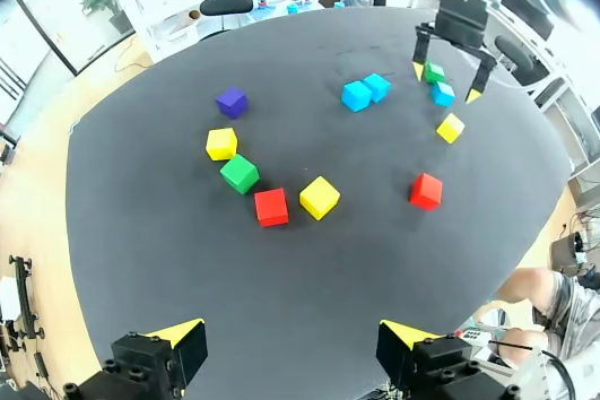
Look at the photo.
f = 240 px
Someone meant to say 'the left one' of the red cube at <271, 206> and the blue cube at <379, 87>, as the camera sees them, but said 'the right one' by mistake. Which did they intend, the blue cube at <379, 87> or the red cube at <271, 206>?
the red cube

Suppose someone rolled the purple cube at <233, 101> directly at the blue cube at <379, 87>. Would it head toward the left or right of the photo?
right

